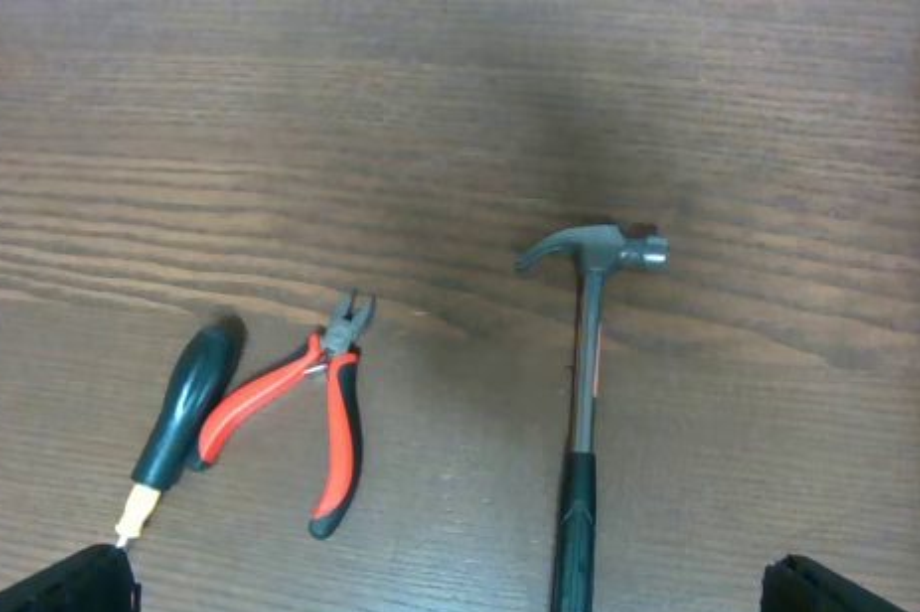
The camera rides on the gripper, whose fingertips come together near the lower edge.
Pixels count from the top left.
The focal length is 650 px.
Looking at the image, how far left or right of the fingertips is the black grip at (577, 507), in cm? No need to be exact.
About 5 cm right, I think.
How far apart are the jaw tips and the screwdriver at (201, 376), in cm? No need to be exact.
It measures 22 cm.
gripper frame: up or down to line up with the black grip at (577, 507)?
Go down.
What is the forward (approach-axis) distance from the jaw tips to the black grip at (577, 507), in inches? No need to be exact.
It's 6 in.
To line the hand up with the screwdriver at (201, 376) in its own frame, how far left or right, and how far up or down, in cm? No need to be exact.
Shift 11 cm left and 6 cm down.
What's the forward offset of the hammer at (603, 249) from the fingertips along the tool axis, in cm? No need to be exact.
Approx. 21 cm.
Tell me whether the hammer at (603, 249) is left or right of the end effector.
Confirmed: right.
